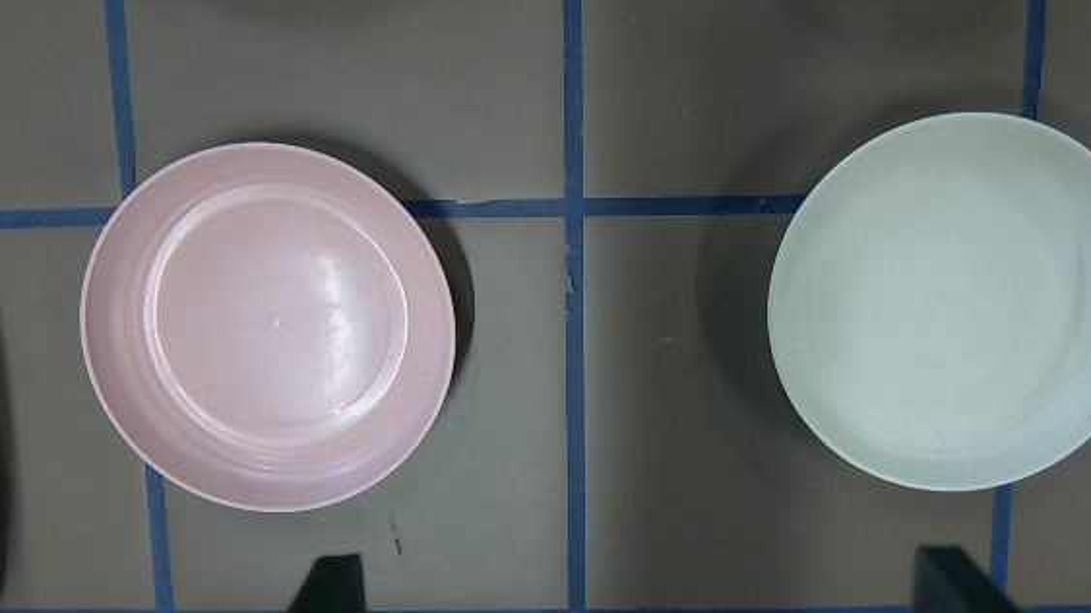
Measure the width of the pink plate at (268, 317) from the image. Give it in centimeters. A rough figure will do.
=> 20 cm
